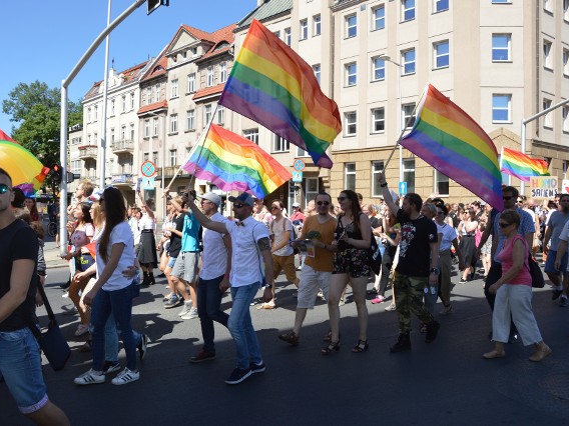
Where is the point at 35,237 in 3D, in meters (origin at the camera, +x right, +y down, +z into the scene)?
(-1.41, 0.14, 3.27)

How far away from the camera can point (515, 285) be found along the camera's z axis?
6307 millimetres

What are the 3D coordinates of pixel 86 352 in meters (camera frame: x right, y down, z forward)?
(-2.22, 1.57, 6.51)

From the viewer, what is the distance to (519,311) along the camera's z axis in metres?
6.27

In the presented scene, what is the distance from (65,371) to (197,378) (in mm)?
1382

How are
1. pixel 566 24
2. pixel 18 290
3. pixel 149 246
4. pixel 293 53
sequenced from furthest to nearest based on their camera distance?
1. pixel 566 24
2. pixel 149 246
3. pixel 293 53
4. pixel 18 290

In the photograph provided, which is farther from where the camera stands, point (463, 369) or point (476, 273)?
point (476, 273)

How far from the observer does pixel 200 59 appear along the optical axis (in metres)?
46.7

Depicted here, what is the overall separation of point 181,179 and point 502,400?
149 feet

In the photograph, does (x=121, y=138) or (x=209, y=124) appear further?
(x=121, y=138)

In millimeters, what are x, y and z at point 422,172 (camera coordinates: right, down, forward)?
(7385, -2177, 31441)

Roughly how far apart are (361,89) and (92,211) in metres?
29.3

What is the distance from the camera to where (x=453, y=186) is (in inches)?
1171

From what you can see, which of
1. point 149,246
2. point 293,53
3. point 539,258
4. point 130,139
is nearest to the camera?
point 293,53

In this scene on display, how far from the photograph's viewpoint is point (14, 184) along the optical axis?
27.2 ft

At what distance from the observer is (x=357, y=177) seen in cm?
3441

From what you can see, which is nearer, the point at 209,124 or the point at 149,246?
the point at 209,124

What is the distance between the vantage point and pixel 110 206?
5269 millimetres

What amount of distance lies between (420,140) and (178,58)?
4600 centimetres

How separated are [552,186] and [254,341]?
19.3 meters

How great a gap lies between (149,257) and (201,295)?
19.5 ft

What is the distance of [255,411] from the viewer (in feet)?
15.1

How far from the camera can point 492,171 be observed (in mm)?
7403
